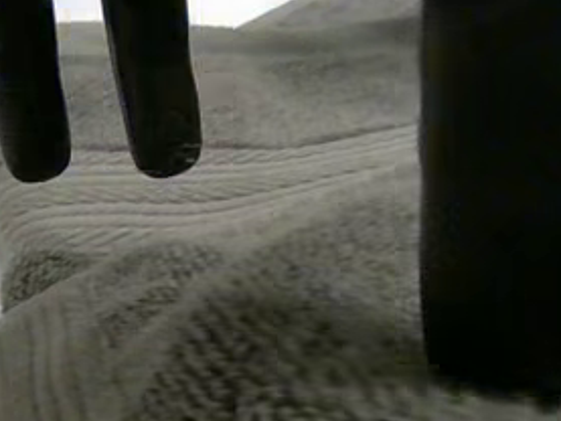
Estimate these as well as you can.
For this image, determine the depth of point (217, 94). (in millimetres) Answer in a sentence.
The depth is 266 millimetres.

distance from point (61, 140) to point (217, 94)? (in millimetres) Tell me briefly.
112 millimetres

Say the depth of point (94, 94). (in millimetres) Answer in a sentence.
Point (94, 94) sits about 251 millimetres away.

